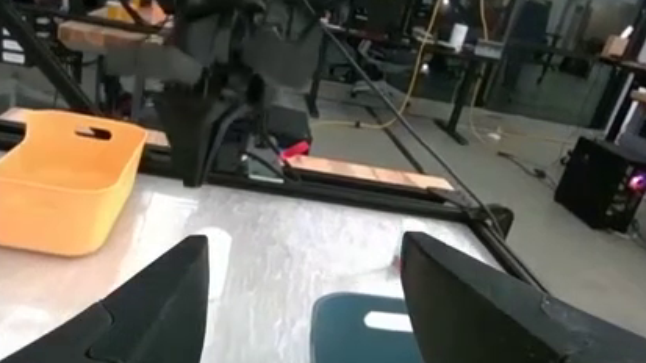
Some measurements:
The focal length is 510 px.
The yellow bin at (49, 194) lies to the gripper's left.
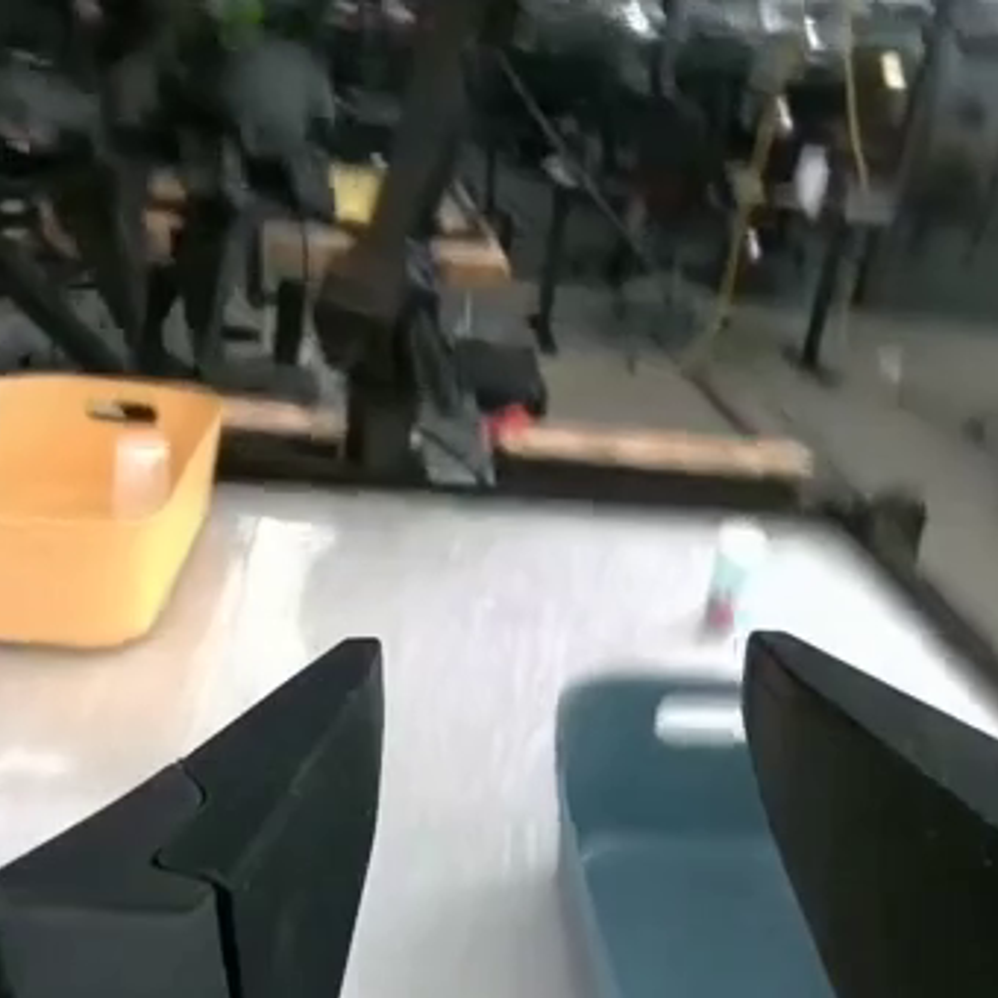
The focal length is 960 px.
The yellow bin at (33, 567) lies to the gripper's left.
